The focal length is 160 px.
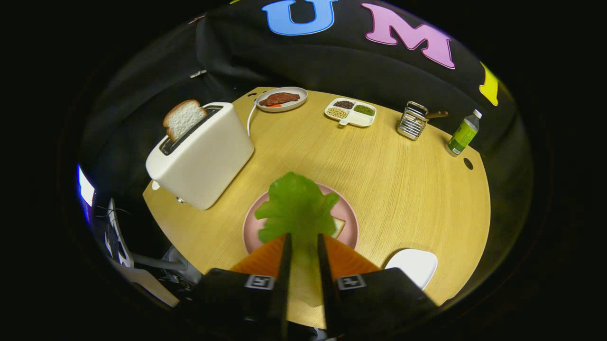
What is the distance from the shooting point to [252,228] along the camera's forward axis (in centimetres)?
25.2

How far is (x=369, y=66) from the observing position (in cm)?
40.0

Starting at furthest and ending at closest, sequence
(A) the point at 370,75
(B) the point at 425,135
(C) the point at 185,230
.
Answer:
(A) the point at 370,75 → (B) the point at 425,135 → (C) the point at 185,230

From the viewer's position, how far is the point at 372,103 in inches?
21.56

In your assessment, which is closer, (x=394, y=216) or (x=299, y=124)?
(x=394, y=216)

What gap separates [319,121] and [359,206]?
0.310m

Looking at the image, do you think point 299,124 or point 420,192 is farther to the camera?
point 299,124

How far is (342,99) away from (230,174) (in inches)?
18.92

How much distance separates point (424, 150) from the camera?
0.360 metres

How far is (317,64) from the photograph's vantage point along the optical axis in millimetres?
476

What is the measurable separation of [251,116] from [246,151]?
241 millimetres

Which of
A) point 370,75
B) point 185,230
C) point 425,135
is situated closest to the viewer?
point 185,230

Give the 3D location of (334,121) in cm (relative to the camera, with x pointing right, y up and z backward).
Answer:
(8.1, 19.5, -44.6)

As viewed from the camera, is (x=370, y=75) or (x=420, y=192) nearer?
(x=420, y=192)

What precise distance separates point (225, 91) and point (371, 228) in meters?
1.111

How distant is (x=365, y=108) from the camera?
46.3 centimetres

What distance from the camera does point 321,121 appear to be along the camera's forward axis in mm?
448

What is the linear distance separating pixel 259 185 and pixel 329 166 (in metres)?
0.162

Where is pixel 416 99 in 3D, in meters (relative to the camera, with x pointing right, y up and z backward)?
(0.429, 0.351, -0.429)

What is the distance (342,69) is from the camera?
0.463m

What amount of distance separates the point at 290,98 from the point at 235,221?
0.510m

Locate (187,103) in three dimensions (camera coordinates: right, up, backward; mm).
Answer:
(-261, 183, -222)

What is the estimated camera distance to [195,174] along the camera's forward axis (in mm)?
228
